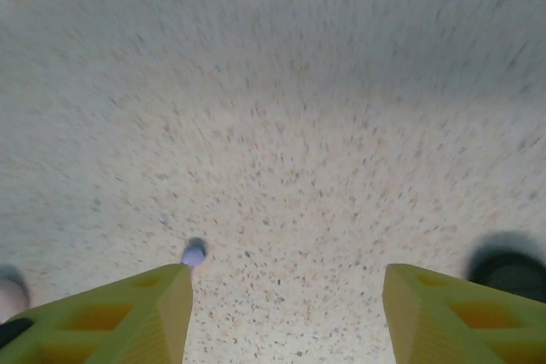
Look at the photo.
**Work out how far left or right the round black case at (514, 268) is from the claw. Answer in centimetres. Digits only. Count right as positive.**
+13.7

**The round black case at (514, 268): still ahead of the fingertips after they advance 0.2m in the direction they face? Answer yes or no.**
No

